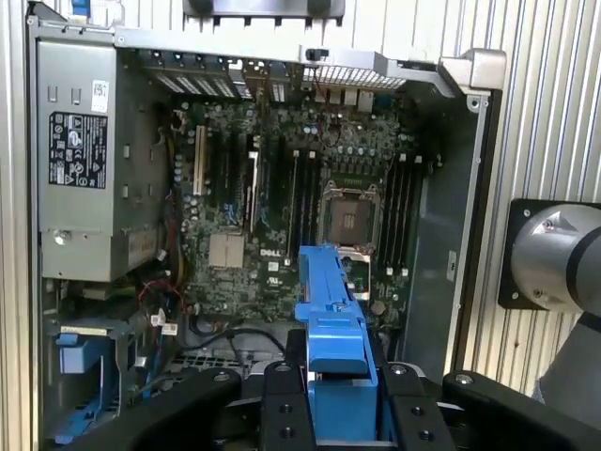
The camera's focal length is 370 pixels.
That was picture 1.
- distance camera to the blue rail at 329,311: 16 cm
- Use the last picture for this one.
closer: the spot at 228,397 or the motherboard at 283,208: the spot at 228,397
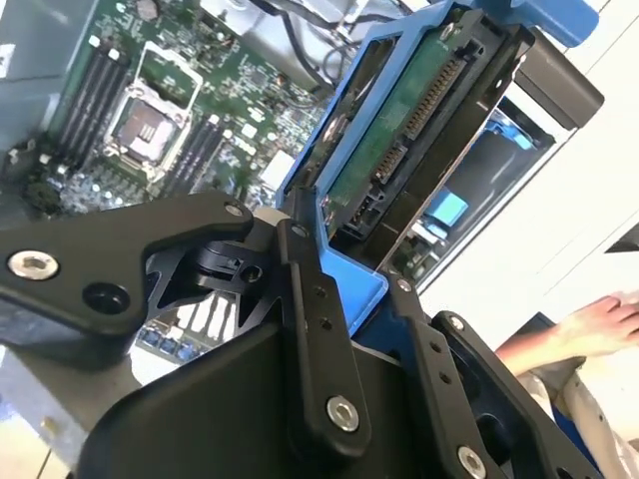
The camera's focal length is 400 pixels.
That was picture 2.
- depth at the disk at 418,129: 13 cm
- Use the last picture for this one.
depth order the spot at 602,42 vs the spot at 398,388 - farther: the spot at 602,42
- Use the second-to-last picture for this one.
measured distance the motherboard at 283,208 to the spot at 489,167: 25 cm
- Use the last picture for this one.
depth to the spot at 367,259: 14 cm
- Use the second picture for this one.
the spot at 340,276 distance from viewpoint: 12 cm
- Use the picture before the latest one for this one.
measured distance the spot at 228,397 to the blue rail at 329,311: 6 cm
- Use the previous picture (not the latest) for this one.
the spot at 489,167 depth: 36 cm
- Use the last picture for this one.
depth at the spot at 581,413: 95 cm
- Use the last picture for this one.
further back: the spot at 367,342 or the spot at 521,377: the spot at 521,377
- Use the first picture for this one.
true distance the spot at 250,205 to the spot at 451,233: 22 cm
